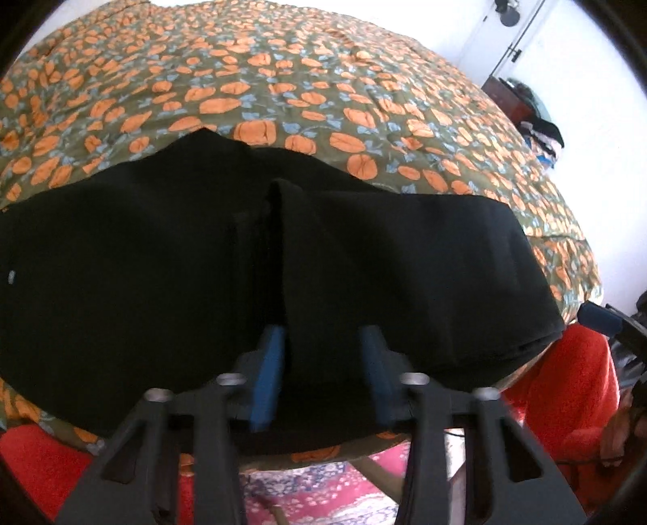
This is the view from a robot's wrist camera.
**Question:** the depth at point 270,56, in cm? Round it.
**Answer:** Its depth is about 36 cm.

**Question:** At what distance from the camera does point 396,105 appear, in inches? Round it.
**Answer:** About 14 in.

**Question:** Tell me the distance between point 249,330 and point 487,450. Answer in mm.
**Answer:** I'd say 127 mm.

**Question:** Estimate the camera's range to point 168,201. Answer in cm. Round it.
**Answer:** It's roughly 16 cm from the lens.

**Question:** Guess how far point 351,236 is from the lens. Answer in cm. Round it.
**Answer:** The depth is 18 cm.

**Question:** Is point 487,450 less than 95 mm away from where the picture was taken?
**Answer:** Yes

